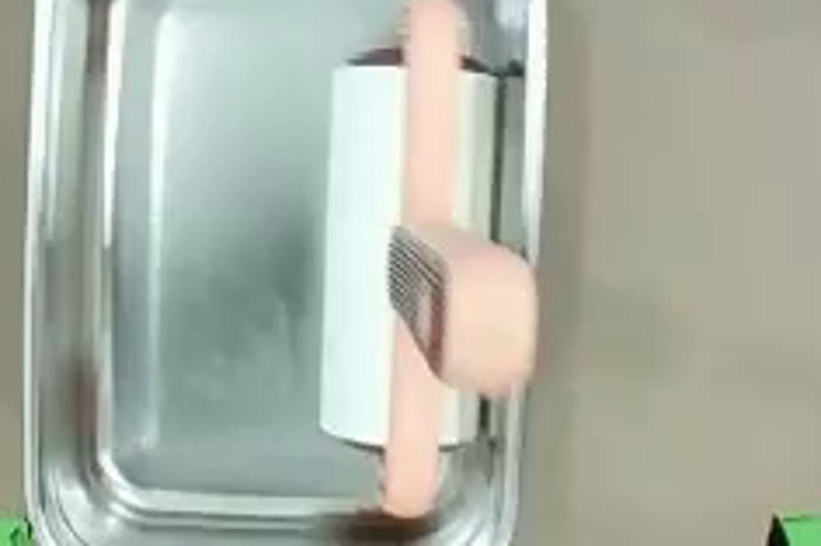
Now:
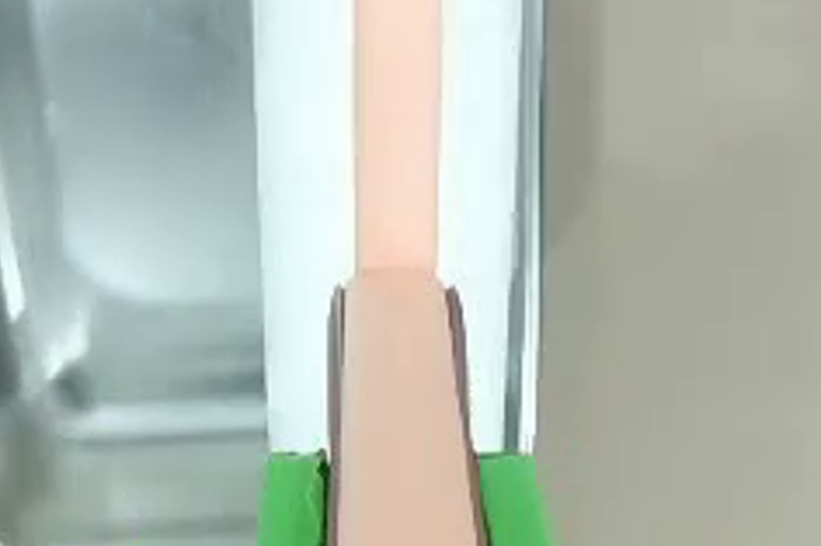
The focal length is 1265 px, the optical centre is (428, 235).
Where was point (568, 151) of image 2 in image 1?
[549, 306]
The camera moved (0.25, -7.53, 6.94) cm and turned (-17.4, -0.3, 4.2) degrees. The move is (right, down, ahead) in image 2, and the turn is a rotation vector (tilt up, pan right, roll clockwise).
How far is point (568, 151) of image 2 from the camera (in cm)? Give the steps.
In image 1: (549, 306)
Lens distortion: small
Corrected for the turn = (549, 306) rotated by (17.4, 0.3, -4.2) degrees = (550, -94)
Shift in y = -94 − 151 = -245 px
Pixels from centre = -94 − 235 = -329 px
Depth = (focal length × move down − pixels from centre × move ahead) / shift = (1265 × (-7.53) − (-329) × 6.94) / (-245) = (-9525.45 − (-2283.26)) / (-245) = -7242.19 / (-245) = 29.6 cm
